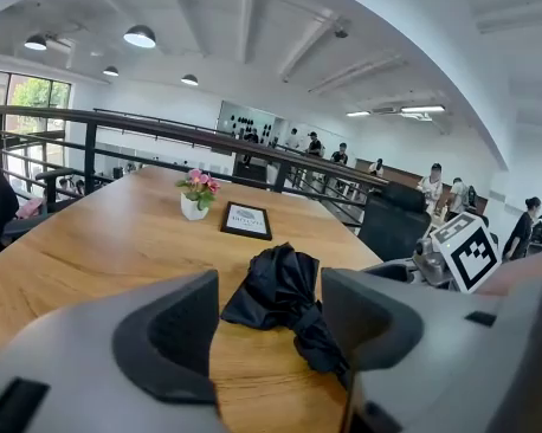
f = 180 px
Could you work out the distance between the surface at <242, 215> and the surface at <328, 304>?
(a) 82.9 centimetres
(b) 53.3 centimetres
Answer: b
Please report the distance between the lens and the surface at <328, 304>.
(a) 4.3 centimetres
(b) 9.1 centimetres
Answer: b
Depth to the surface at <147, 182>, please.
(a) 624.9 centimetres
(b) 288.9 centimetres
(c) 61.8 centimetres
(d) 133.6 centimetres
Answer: c
